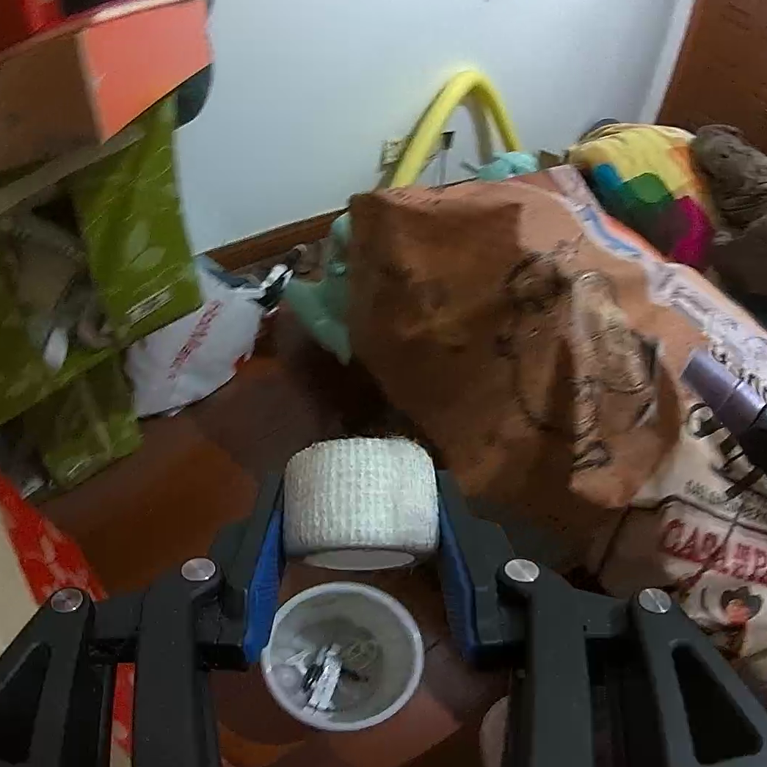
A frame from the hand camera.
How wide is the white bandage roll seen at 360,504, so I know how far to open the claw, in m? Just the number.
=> 0.035
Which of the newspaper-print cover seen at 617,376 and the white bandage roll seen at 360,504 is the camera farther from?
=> newspaper-print cover
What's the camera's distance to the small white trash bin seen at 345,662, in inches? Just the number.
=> 22.2
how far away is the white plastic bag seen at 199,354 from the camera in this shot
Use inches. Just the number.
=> 31.9
